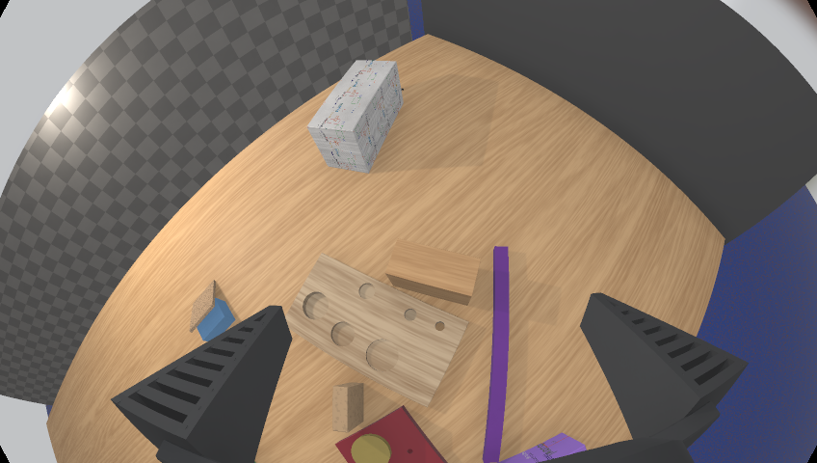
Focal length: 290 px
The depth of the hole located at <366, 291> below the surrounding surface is 5 mm.
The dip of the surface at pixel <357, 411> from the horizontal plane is 90°.
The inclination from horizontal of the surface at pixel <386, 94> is 90°.
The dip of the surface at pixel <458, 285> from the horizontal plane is 0°.
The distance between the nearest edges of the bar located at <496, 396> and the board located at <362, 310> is 29 mm.
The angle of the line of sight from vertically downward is 26°.
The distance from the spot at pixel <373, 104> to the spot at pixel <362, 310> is 270 mm.
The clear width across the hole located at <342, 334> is 29 mm.
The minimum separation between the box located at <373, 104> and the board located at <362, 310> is 137 mm.
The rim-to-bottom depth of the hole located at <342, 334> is 5 mm.
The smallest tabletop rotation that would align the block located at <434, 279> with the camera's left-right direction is 18°.
